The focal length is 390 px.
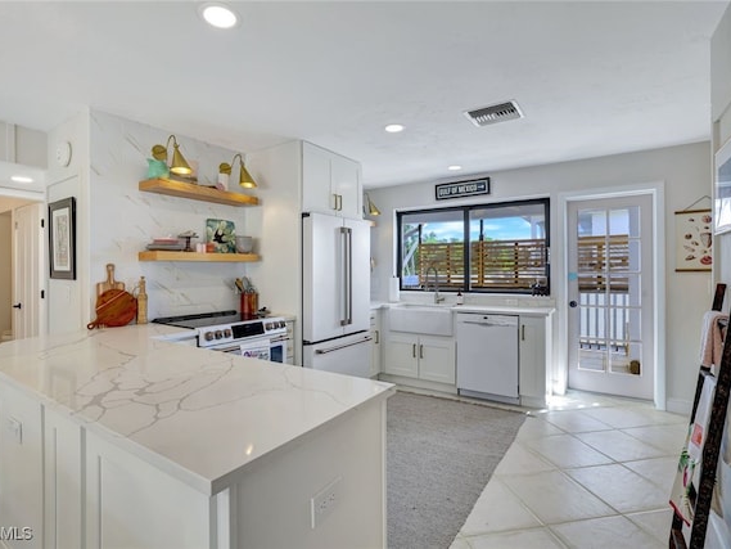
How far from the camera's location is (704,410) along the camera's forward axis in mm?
1700

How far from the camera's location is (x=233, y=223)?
362 cm

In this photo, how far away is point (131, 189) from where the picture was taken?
2.85m

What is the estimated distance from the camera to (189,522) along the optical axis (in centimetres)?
83

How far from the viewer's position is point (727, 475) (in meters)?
1.77

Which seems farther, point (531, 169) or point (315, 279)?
point (531, 169)

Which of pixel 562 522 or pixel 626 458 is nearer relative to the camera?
pixel 562 522

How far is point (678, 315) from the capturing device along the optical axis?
142 inches

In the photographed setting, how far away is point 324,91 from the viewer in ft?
7.99

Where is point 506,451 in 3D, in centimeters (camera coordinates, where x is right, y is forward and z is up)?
(102, 288, -129)

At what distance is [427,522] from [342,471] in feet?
4.23

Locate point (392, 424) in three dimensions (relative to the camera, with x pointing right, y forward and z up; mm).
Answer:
(227, 3373, -1290)

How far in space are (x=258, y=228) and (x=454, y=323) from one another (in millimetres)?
2204

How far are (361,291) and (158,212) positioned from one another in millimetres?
1933

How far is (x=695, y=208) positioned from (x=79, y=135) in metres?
5.01

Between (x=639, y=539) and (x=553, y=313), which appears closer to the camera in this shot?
(x=639, y=539)

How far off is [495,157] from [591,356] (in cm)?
228

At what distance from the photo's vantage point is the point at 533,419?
3.49 metres

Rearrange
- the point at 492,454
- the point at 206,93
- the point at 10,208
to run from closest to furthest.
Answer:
the point at 206,93
the point at 492,454
the point at 10,208

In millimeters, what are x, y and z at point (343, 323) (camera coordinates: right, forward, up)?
(-209, 3663, -457)

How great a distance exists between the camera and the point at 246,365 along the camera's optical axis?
5.21 ft

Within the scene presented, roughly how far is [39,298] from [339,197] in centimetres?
348

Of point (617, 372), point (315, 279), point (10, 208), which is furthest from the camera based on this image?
point (10, 208)
